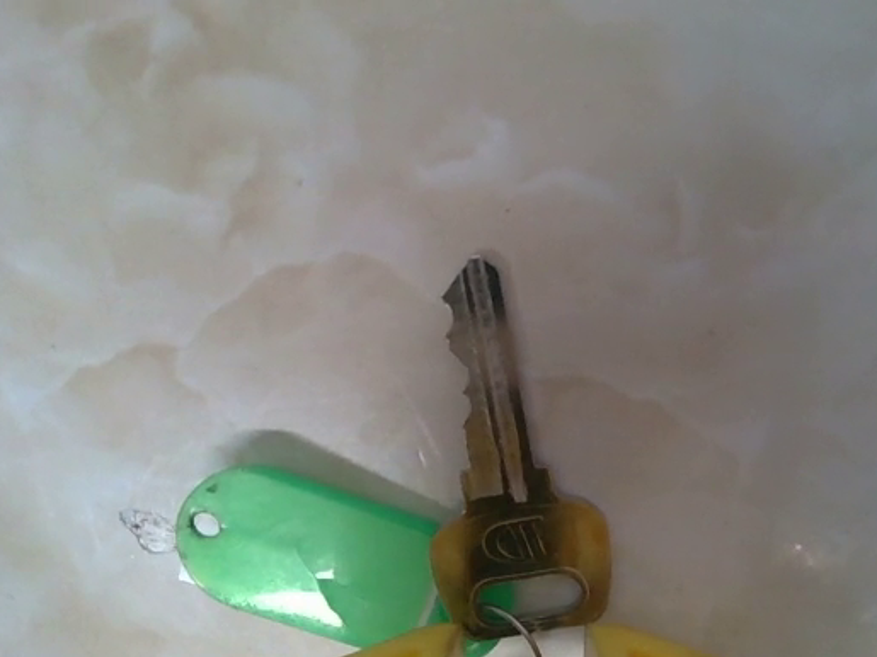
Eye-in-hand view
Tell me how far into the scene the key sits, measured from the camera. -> About 9.2 centimeters.
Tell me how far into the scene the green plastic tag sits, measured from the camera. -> About 9.9 centimeters.
